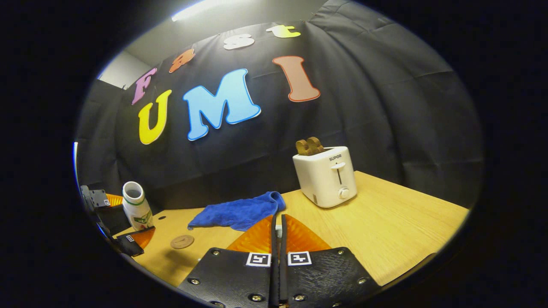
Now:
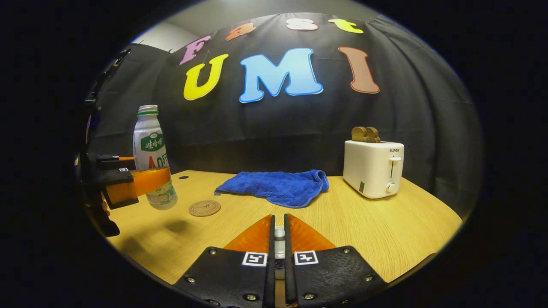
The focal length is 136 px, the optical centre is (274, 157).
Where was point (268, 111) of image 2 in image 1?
[215, 144]
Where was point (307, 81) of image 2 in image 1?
[245, 105]
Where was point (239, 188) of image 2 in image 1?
[205, 221]
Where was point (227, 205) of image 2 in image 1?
[199, 237]
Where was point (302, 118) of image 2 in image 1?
[246, 143]
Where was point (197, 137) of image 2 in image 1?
[162, 178]
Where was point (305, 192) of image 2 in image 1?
[262, 215]
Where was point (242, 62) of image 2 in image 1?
[184, 97]
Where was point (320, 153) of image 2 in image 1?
[273, 173]
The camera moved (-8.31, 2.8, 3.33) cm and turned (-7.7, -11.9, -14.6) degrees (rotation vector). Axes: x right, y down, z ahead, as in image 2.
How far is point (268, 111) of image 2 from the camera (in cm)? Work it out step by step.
Same point in image 1: (215, 144)
Lens distortion: too large to triangulate
Estimated depth ≈ 54.2 cm
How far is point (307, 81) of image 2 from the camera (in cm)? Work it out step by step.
Same point in image 1: (245, 105)
Lens distortion: too large to triangulate
Estimated depth ≈ 48.9 cm
